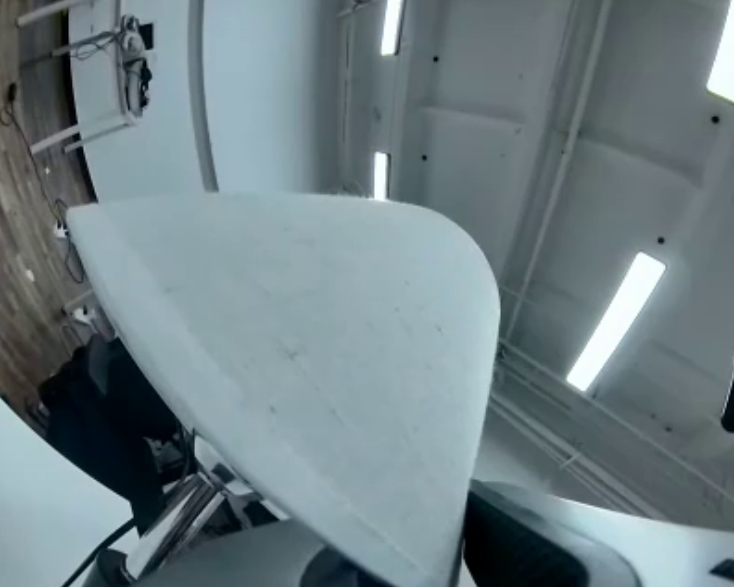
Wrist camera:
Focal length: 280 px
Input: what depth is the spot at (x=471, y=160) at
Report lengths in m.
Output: 2.72 meters.
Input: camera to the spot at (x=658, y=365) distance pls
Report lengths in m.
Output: 1.62 meters.
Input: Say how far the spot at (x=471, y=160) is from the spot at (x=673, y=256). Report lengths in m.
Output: 2.15 meters.
